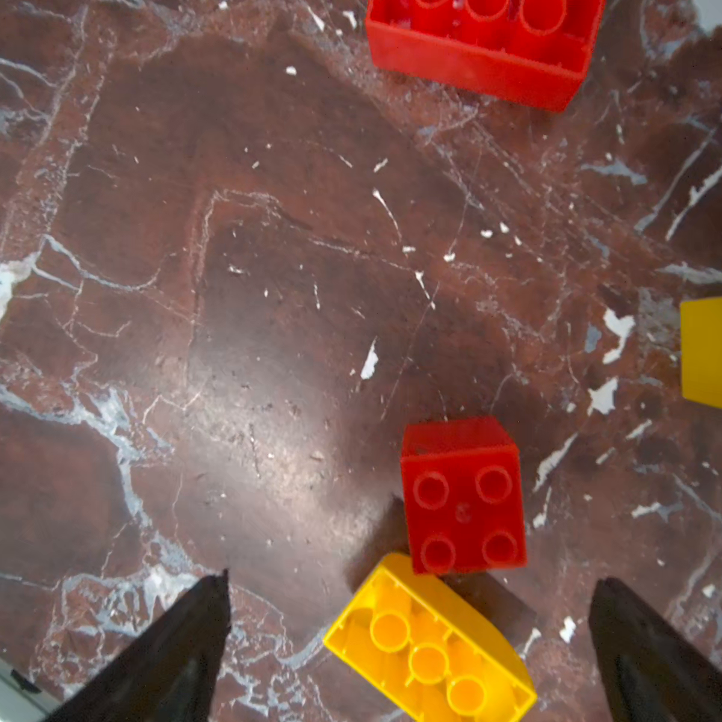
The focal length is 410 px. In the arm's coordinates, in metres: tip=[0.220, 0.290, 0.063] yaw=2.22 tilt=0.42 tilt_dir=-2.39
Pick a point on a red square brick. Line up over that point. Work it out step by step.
Red square brick: at (459, 501)
Spot straight below the gripper: (410, 560)
Offset right in the picture ≈ 0.013 m
Offset up in the picture ≈ 0.015 m
Picture right, in the arm's axes = (cos(yaw), sin(yaw)) = (cos(2.22), sin(2.22)) = (-0.605, 0.797)
Picture up, in the arm's axes = (-sin(yaw), cos(yaw)) = (-0.797, -0.605)
Move = offset right * picture right + offset up * picture up = 0.013 * (-0.605, 0.797) + 0.015 * (-0.797, -0.605) = (-0.020, 0.001) m
New position = tip + move = (0.220, 0.290) + (-0.020, 0.001) = (0.200, 0.291) m
Distance to move = sqrt((-0.020)^2 + 0.001^2) = 0.02002 m
Lined up already (within 0.02 m)? 0.02002 >= 0.02, so no
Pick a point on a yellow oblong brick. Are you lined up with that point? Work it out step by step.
Yellow oblong brick: at (428, 650)
Spot straight below the gripper: (410, 560)
Offset right in the picture ≈ 0.006 m
Offset up in the picture ≈ -0.038 m
Picture right, in the arm's axes = (cos(yaw), sin(yaw)) = (cos(2.22), sin(2.22)) = (-0.605, 0.797)
Picture up, in the arm's axes = (-sin(yaw), cos(yaw)) = (-0.797, -0.605)
Move = offset right * picture right + offset up * picture up = 0.006 * (-0.605, 0.797) + (-0.038) * (-0.797, -0.605) = (0.027, 0.028) m
New position = tip + move = (0.220, 0.290) + (0.027, 0.028) = (0.247, 0.318) m
Distance to move = sqrt(0.027^2 + 0.028^2) = 0.039 m
Lined up (within 0.02 m)? 0.039 >= 0.02, so no
